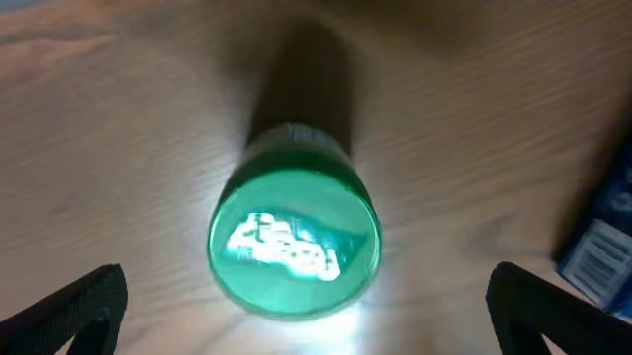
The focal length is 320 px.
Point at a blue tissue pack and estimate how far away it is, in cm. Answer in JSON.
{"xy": [595, 265], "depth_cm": 19.8}
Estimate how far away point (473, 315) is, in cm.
24.5
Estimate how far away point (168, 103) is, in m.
0.180
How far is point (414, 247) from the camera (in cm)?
22.1
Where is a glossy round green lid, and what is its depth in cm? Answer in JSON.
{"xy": [294, 238], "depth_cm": 11.8}
